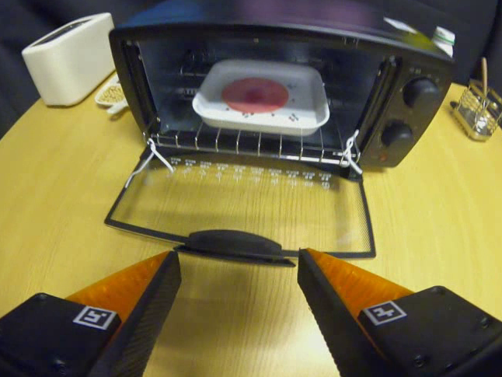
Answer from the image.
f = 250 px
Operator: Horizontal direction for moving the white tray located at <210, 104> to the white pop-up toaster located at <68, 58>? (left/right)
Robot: left
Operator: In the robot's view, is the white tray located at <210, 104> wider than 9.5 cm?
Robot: yes
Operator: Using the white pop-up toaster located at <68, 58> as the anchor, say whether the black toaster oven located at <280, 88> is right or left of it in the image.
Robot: right
